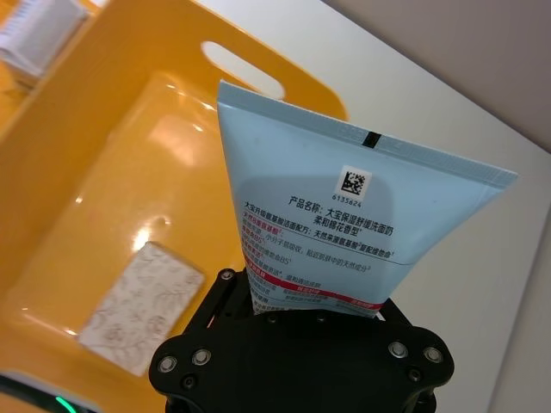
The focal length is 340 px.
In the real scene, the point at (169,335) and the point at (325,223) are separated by 26 cm, point to point.
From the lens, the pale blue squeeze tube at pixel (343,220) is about 10 cm away.
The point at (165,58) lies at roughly 32 cm from the camera.
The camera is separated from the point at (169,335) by 31 cm.
